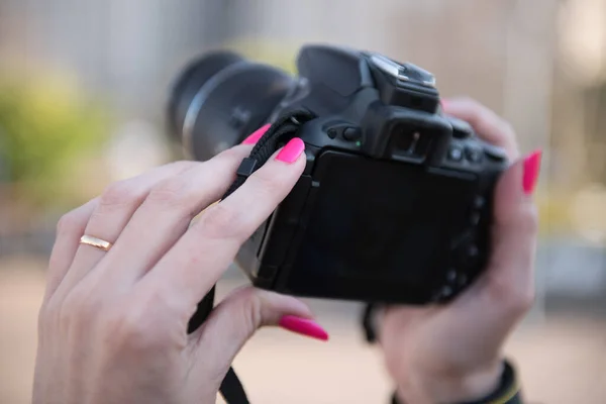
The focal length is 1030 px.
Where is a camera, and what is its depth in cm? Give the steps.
Position in the image: (354, 175)
Edge pixels: (193, 63), (484, 266)
Span in pixels = √((484 - 193)² + (266 - 63)²) = 355 px
True span ≈ 16.1 cm
Distance = focal length × true span / span in pixels = 1030 × 16.1 / 355 = 46.7 cm
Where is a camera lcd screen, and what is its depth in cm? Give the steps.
Position in the image: (380, 225)
Edge pixels: (295, 260), (475, 189)
Span in pixels = √((475 - 295)² + (260 - 189)²) = 193 px
True span ≈ 8.7 cm
Distance = focal length × true span / span in pixels = 1030 × 8.7 / 193 = 46.4 cm
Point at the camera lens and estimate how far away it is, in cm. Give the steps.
Position in the image: (223, 101)
Edge pixels: (172, 130), (279, 70)
Span in pixels = √((279 - 172)² + (130 - 70)²) = 123 px
True span ≈ 6.2 cm
Distance = focal length × true span / span in pixels = 1030 × 6.2 / 123 = 51.9 cm
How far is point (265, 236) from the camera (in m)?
0.429
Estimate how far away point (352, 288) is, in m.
0.472
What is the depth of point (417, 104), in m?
0.441
